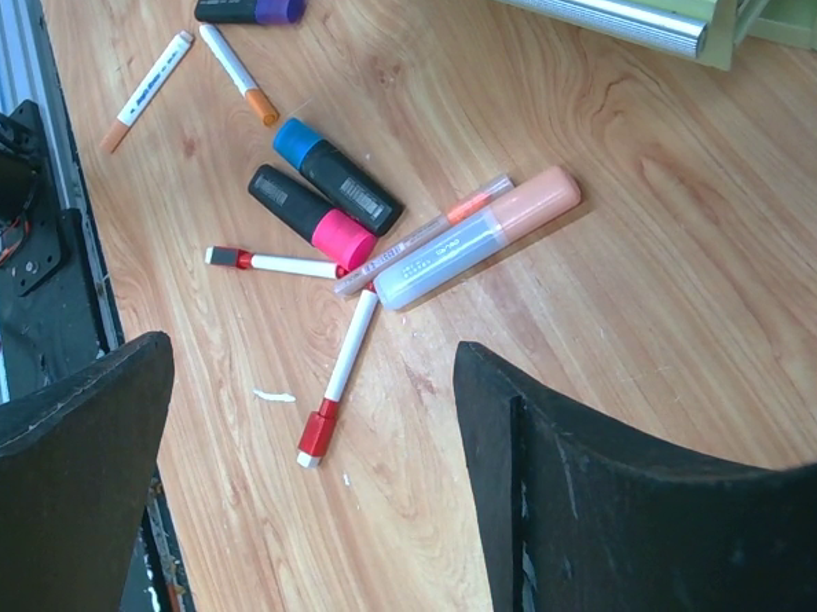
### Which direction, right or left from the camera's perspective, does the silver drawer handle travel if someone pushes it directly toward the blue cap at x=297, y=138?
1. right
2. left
2

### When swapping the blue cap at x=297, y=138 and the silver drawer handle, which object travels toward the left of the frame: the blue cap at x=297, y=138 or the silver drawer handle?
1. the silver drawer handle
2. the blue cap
1

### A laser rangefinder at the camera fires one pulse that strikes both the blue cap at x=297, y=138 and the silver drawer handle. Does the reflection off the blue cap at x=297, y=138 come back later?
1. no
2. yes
2

